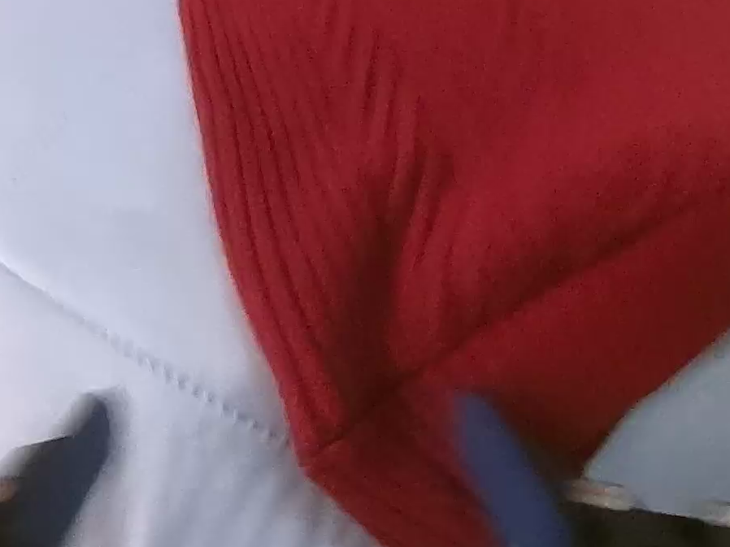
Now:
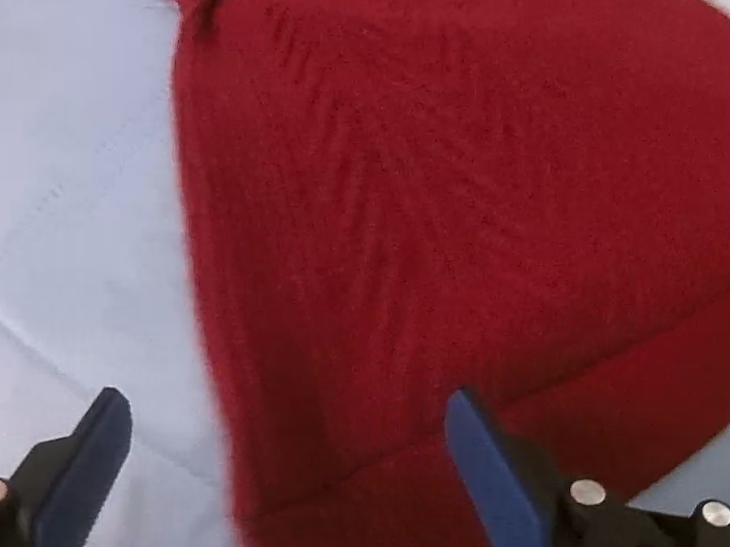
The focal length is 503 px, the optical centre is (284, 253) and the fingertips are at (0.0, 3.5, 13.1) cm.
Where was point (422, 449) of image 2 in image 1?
[467, 354]
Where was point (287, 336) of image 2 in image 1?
[320, 253]
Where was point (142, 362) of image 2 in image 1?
[167, 297]
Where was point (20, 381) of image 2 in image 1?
[32, 328]
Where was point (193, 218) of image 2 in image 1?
[211, 139]
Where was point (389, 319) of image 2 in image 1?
[420, 227]
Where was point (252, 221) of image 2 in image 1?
[274, 136]
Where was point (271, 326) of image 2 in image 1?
[303, 245]
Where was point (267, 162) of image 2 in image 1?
[283, 79]
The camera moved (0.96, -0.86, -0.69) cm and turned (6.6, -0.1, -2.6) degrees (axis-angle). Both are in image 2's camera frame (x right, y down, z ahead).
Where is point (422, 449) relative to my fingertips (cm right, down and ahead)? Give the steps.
In image 1: (467, 354)
Lens distortion: large, but it mostly cancels out here
With the camera's turn undone = (467, 354) rotated by (-6.6, 0.1, 2.6) degrees = (468, 425)
Shift in x = 468 - 422 = 46 px
Pixels from centre = 468 - 284 = 184 px
Depth = (focal length * move right - pixels from centre * move ahead) / shift = (503 * 0.96 - 184 * (-0.69)) / 46 = (482.88 - (-126.96)) / 46 = 609.84 / 46 = 13.3 cm
Right of the camera: about 4.0 cm
Down from the camera: about 5.6 cm
Offset = (right, down, depth) - fingertips = (4.0, 5.6, 13.3) - (0.0, 3.5, 13.1) = (4.0, 2.1, 0.2) cm
Would closing now pinch that exact spot? no
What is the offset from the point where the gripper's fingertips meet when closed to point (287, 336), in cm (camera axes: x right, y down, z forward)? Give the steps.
In image 1: (320, 253)
Lens distortion: small
With the camera's turn undone = (320, 253) rotated by (-6.6, 0.1, 2.6) degrees = (320, 313)
Shift in x = 320 - 287 = 33 px
Pixels from centre = 320 - 284 = 36 px
Depth = (focal length * move right - pixels from centre * move ahead) / shift = (503 * 0.96 - 36 * (-0.69)) / 33 = (482.88 - (-24.84)) / 33 = 507.72 / 33 = 15.4 cm
Right of the camera = (x - centre x) * depth / focal length = (287 - 284) * 15.4 / 503 = 0.1 cm
Down from the camera = (y - centre y) * depth / focal length = (336 - 253) * 15.4 / 503 = 2.5 cm
Offset = (right, down, depth) - fingertips = (0.1, 2.5, 15.4) - (0.0, 3.5, 13.1) = (0.1, -1.0, 2.3) cm
Would closing now pinch that exact spot? no
